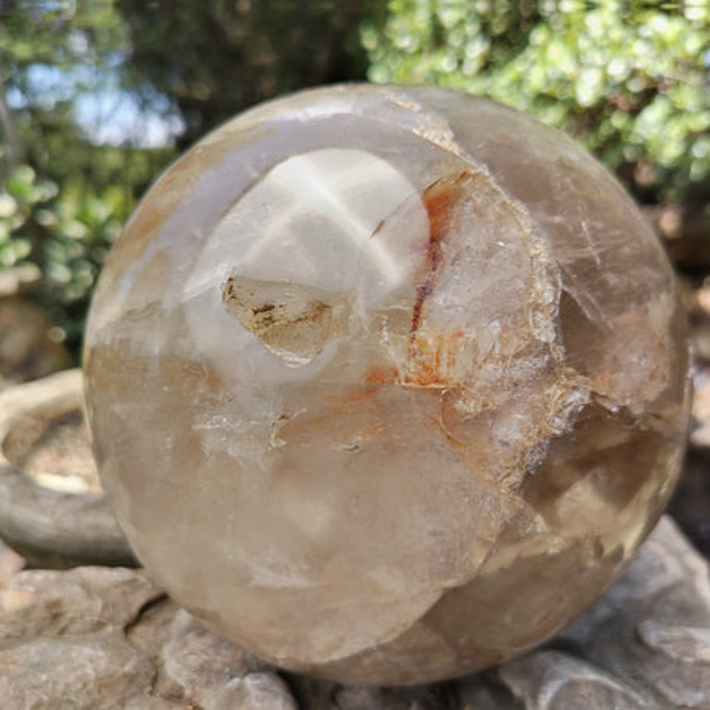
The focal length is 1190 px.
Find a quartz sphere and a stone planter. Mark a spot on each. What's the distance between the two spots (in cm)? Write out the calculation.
Quartz sphere: pixel (388, 384), depth ≈ 33.8 cm
Stone planter: pixel (32, 475), depth ≈ 50.1 cm
Offset in the image plane ≈ 15.4 cm
Depth offset = 50.1 − 33.8 = 16.3 cm
Total distance = √(offset in the image plane² + depth offset²) = √(15.4² + 16.3²) = 22.4 cm
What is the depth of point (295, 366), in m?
0.340
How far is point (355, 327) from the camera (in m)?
0.339
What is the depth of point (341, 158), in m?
0.356
